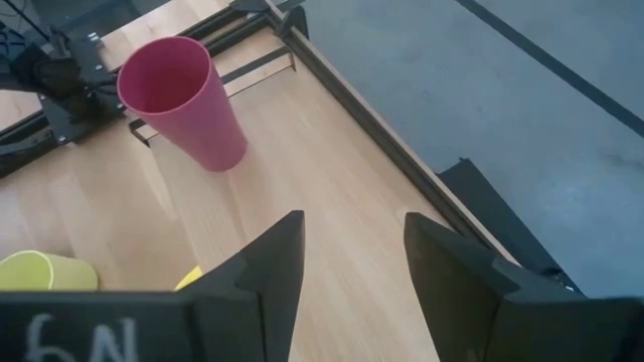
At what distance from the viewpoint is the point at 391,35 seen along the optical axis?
174.1cm

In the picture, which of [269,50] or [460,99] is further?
[460,99]

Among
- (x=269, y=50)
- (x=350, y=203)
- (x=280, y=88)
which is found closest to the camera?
(x=350, y=203)

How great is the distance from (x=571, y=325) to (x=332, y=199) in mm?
301

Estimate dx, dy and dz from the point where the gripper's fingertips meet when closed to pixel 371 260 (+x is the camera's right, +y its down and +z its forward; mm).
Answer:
(37, 58, 208)

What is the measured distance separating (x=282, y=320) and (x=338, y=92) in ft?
1.670

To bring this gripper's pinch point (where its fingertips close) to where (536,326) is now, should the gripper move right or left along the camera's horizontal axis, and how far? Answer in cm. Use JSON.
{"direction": "right", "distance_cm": 2.2}

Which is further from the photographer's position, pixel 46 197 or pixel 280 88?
pixel 46 197

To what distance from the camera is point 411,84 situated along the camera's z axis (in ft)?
5.292

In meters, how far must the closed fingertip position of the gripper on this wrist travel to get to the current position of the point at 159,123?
0.207

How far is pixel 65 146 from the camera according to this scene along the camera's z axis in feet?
1.878

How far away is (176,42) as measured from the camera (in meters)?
0.267

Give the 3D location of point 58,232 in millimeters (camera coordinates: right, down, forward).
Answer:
(-418, 80, 509)

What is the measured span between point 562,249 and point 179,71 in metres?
1.503

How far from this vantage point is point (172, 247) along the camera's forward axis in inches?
19.24

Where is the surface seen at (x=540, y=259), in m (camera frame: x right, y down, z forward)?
(0.530, 0.190, 0.785)

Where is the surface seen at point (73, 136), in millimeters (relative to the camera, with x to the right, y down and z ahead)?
(-424, -78, 548)

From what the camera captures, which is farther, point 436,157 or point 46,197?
point 436,157

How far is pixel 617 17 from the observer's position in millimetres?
1678

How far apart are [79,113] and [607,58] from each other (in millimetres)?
2148

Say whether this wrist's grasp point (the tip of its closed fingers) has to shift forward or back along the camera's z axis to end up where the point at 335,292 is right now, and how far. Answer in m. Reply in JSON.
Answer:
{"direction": "forward", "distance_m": 0.199}

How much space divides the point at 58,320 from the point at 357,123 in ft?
1.706

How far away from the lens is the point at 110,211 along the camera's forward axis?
0.518 metres

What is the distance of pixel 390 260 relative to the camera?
316 millimetres

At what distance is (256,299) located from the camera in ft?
0.206

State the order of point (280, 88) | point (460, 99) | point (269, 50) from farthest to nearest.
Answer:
point (460, 99), point (269, 50), point (280, 88)

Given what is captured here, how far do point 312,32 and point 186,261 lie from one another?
5.332 feet
